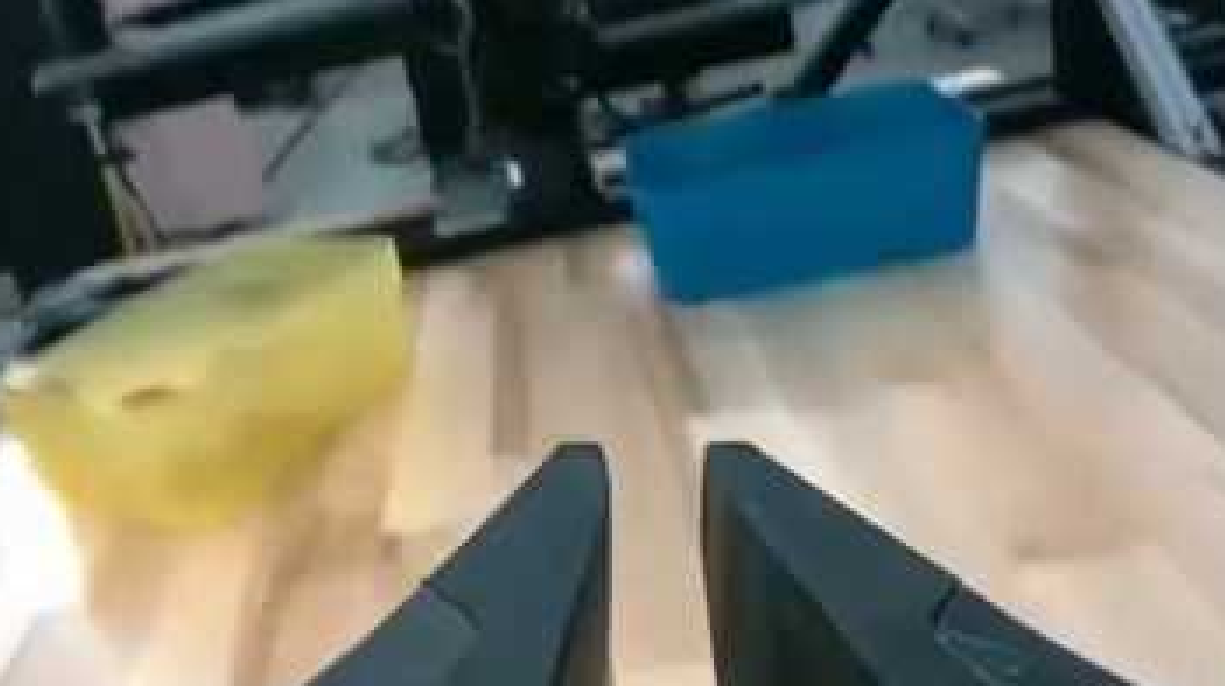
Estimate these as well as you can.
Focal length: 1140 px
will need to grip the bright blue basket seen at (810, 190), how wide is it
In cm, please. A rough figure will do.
about 18cm

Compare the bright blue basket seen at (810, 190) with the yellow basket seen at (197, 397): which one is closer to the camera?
the yellow basket

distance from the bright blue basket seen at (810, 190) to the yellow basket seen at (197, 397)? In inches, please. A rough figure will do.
about 12in

